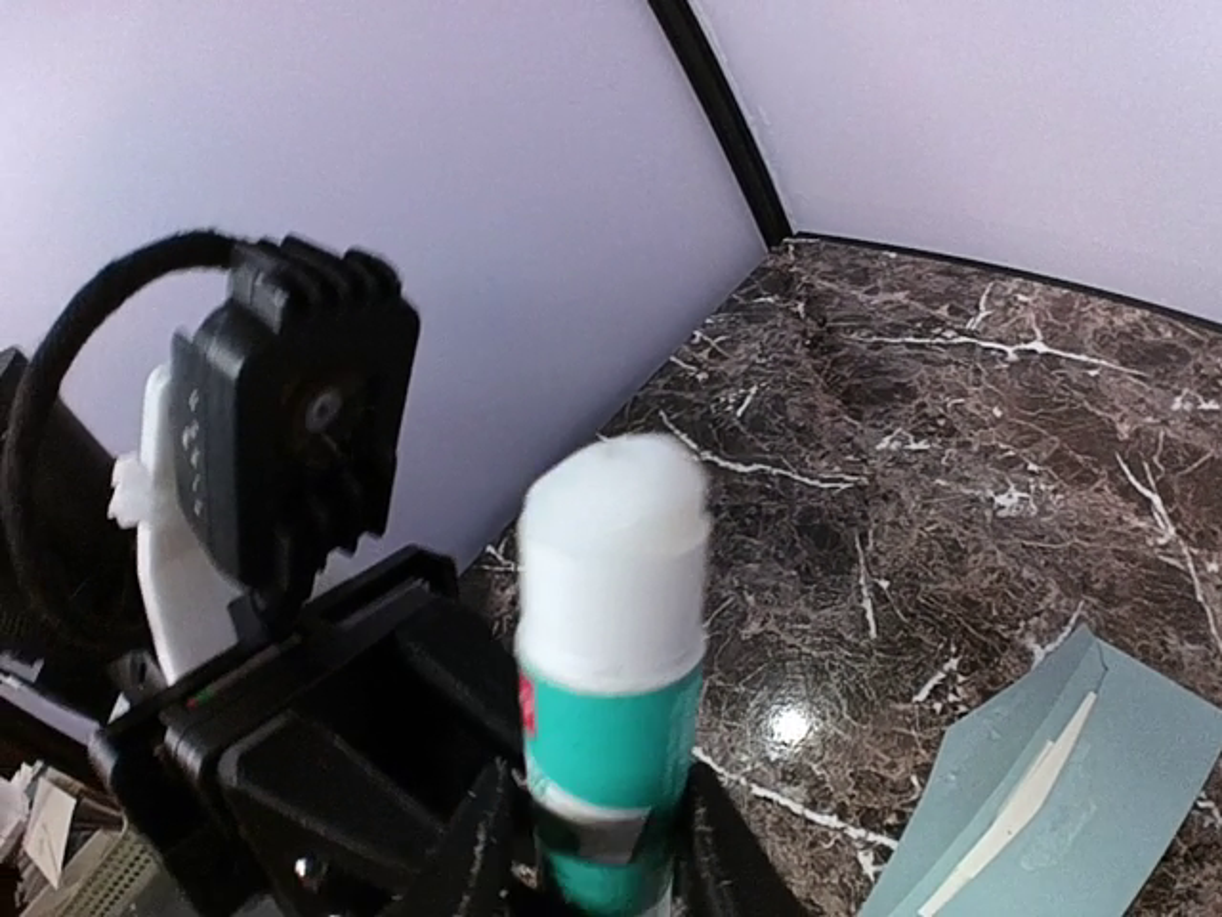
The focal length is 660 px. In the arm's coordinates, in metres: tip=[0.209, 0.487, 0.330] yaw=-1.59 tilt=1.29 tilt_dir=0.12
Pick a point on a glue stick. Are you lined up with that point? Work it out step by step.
Glue stick: at (613, 526)
Going straight down, the gripper lands at: (595, 792)
Offset right in the picture: about 0.025 m
Offset up in the picture: about 0.011 m
Picture right, in the arm's axes = (cos(yaw), sin(yaw)) = (cos(-1.59), sin(-1.59)) = (-0.019, -1.000)
Picture up, in the arm's axes = (-sin(yaw), cos(yaw)) = (1.000, -0.019)
Move = offset right * picture right + offset up * picture up = 0.025 * (-0.019, -1.000) + 0.011 * (1.000, -0.019) = (0.011, -0.025) m
Goal = tip + move = (0.209, 0.487) + (0.011, -0.025) = (0.220, 0.462) m
Distance to move = sqrt(0.011^2 + (-0.025)^2) = 0.027 m
Lined up (within 0.02 m)? 0.027 >= 0.02, so no
